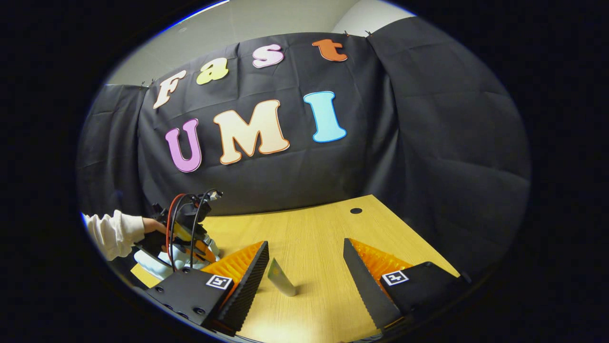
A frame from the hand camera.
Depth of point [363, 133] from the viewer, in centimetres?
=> 69.9 centimetres
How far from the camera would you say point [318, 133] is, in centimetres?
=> 68.8 centimetres
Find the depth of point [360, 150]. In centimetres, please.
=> 71.8 centimetres
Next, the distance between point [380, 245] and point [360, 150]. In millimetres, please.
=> 513 millimetres
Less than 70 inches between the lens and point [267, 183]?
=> yep
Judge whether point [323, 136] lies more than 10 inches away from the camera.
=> yep
